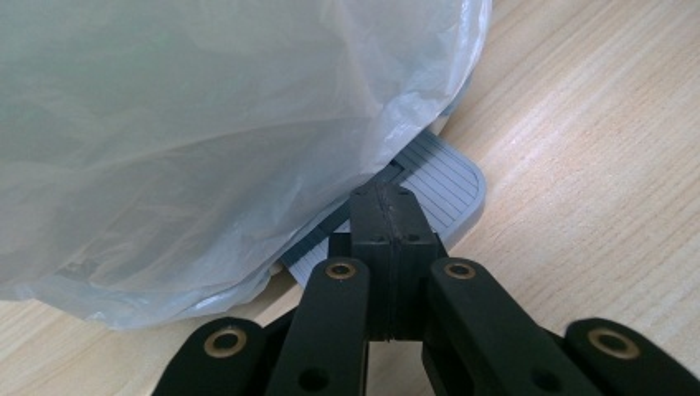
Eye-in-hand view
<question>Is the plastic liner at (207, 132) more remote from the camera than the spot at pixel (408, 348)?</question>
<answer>no</answer>
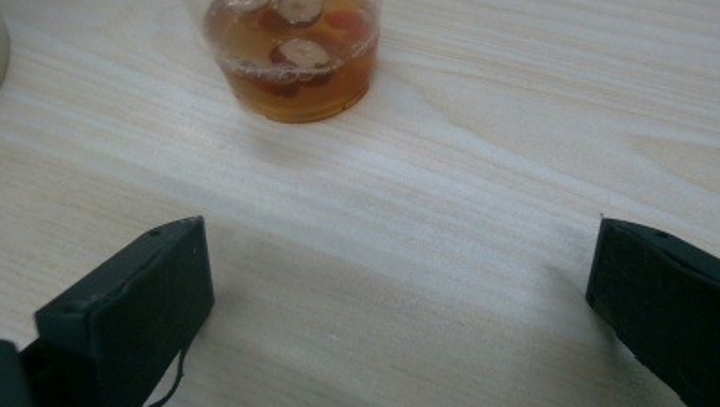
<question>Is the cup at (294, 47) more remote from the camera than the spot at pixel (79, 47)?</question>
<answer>no</answer>
